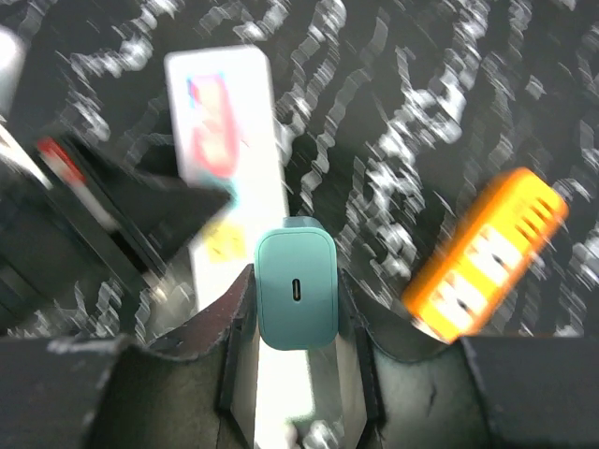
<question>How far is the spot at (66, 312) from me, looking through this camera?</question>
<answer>Depth: 31.0 centimeters.</answer>
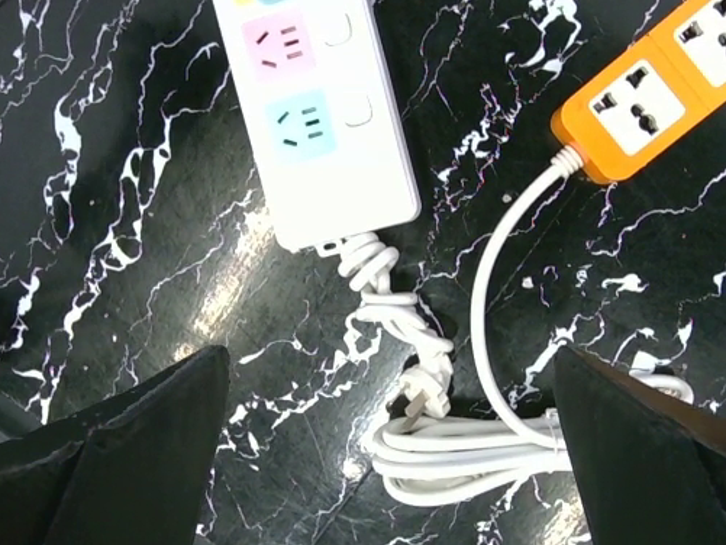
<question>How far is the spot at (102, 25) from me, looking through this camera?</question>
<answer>Depth: 34.4 centimeters.</answer>
